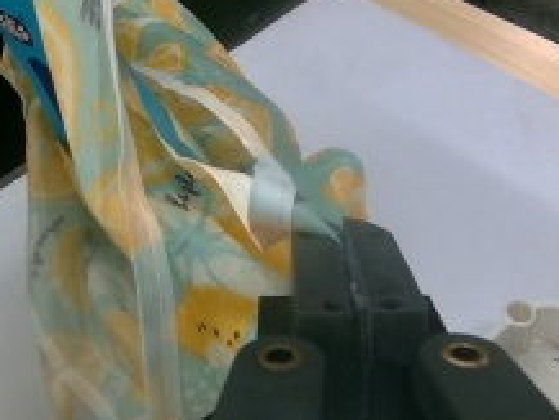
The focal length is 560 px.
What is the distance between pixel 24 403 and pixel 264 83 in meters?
0.338

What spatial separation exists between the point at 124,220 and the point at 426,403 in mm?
86

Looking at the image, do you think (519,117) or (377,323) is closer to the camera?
(377,323)

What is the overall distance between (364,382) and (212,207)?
64 mm

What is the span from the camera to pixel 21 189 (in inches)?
20.51

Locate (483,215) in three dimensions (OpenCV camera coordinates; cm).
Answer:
(14.1, 0.4, 38.6)

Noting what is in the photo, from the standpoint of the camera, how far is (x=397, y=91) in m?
0.485

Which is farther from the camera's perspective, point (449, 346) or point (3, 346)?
point (3, 346)

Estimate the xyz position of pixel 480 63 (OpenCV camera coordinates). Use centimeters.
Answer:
(17.2, -12.6, 48.1)

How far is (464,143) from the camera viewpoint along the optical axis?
0.430m

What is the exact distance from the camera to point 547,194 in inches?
15.12

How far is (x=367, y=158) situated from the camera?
1.461 ft

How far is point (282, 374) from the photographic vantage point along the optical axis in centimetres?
6.6

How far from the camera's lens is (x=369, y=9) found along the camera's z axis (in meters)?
0.567

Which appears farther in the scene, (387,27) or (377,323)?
(387,27)

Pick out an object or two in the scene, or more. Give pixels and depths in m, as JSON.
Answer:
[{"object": "fabric", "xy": [310, 207], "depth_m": 0.117}]

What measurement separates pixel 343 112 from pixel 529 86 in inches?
5.94

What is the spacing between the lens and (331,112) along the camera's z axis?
48.9 cm
